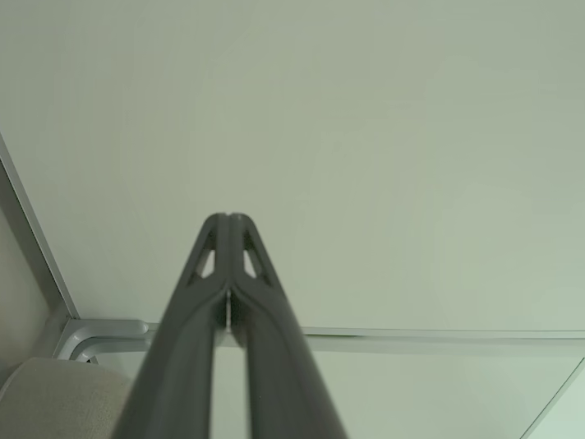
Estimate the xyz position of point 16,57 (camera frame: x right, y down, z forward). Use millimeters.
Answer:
(-388, -232, 496)

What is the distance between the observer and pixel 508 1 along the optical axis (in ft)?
1.689

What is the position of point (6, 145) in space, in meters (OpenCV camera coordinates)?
(-0.461, -0.119, 0.572)

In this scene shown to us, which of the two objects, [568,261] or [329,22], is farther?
[568,261]

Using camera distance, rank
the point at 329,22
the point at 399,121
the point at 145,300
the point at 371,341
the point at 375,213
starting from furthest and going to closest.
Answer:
the point at 371,341
the point at 145,300
the point at 375,213
the point at 399,121
the point at 329,22

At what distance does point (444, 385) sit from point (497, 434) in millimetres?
281

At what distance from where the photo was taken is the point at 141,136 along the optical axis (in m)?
0.588

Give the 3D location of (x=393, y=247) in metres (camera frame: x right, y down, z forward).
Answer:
(0.175, 0.048, 0.752)

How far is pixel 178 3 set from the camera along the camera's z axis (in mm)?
484

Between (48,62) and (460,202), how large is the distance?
665 mm

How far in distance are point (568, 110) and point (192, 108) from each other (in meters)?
0.517

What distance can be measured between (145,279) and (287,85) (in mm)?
467

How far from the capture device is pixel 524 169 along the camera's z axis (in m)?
0.657

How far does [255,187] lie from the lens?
65.9 centimetres

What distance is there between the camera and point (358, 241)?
74.1 cm

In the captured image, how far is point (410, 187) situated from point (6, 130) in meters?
0.648

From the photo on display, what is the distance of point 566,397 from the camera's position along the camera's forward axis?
3.307 feet

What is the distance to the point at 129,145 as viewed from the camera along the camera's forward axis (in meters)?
0.594

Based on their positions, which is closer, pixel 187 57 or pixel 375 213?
pixel 187 57

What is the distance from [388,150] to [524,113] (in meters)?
0.182

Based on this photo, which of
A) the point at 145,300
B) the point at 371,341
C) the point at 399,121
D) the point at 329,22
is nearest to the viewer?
the point at 329,22

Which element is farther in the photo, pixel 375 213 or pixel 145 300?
pixel 145 300

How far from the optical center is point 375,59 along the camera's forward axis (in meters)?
0.548
